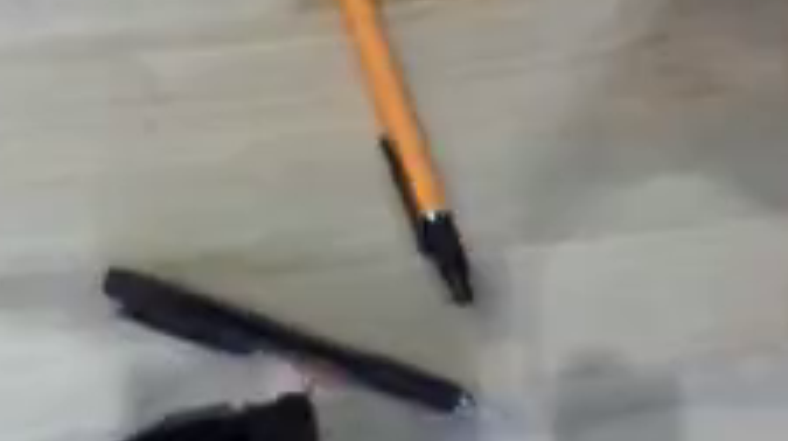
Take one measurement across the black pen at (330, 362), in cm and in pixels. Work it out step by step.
Physical span ≈ 13.4 cm
Edges: (101, 286), (470, 409)
Apparent span = sqrt((470 - 101)^2 + (409 - 286)^2) = 389 px
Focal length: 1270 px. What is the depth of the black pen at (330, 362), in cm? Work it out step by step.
Distance = focal length * physical span / apparent span = 1270 * 13.4 / 389 = 43.7 cm
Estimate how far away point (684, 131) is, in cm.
45.6
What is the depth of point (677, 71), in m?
0.456
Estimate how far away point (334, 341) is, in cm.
44.5
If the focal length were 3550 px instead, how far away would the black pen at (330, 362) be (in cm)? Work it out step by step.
Distance = focal length * physical span / apparent span = 3550 * 13.4 / 389 = 122.3 cm
